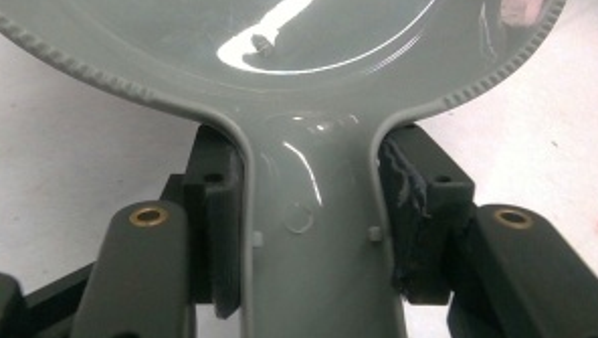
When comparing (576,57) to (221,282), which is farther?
(576,57)

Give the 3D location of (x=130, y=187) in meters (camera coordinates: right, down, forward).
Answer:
(-0.062, 0.007, 0.159)

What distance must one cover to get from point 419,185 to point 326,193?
0.89 inches

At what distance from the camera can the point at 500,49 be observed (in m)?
0.115

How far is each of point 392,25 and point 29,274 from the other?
13.7 centimetres

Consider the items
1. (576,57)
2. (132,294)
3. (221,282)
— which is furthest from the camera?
(576,57)

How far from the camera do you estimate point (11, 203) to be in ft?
0.474

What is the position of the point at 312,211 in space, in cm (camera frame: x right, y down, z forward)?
(0.3, 0.9, 9.7)

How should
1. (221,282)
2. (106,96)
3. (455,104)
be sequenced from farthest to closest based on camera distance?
(106,96) > (455,104) > (221,282)

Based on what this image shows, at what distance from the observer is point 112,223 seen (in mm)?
74

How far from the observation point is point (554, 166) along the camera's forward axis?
0.221m

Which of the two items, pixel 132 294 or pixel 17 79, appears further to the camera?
pixel 17 79

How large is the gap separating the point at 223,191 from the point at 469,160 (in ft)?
0.521

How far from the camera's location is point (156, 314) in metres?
0.056

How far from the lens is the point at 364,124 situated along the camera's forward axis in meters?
0.106

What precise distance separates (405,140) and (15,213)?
0.130 meters

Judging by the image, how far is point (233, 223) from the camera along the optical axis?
0.082 metres

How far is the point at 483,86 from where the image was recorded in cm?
10.9

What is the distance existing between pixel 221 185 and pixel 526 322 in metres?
0.053

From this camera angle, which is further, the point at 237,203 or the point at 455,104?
the point at 455,104

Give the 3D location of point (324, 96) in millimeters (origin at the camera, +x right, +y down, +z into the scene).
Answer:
(6, -19, 115)

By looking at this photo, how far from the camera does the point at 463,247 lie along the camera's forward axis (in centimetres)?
8.1

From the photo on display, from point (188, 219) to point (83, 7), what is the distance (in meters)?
0.063
